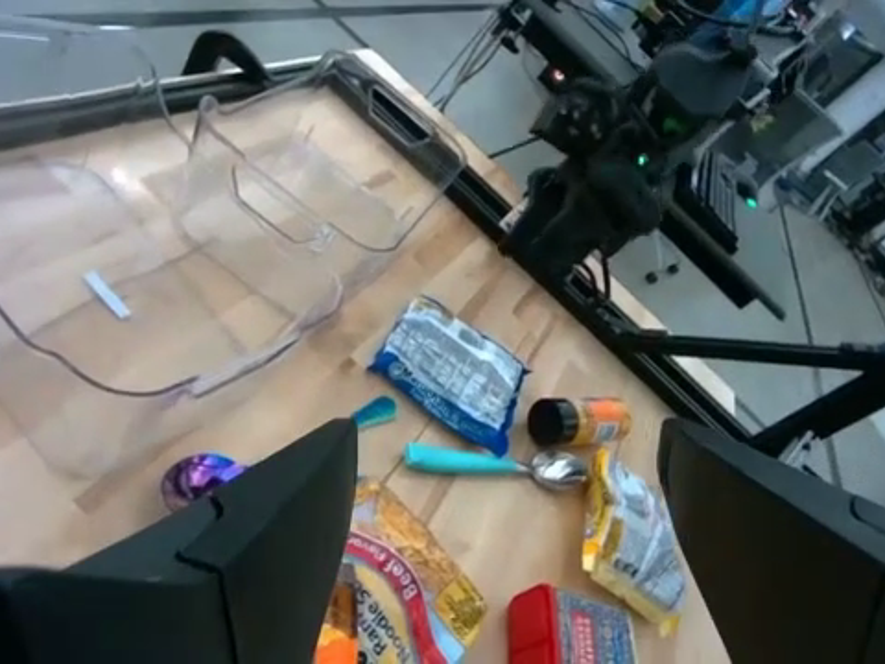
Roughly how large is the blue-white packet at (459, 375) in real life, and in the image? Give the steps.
Real span: about 12.8 cm
Edges: (392, 330), (513, 412)
Apparent span = sqrt((513 - 392)^2 + (412 - 330)^2) = 146 px
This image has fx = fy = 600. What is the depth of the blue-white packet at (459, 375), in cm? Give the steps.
Depth = focal length * real span / apparent span = 600 * 12.8 / 146 = 52.6 cm
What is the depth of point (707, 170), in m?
1.285
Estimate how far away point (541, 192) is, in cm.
57.1
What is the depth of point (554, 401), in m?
0.556
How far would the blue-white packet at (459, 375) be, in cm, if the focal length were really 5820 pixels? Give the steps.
Depth = focal length * real span / apparent span = 5820 * 12.8 / 146 = 510.2 cm
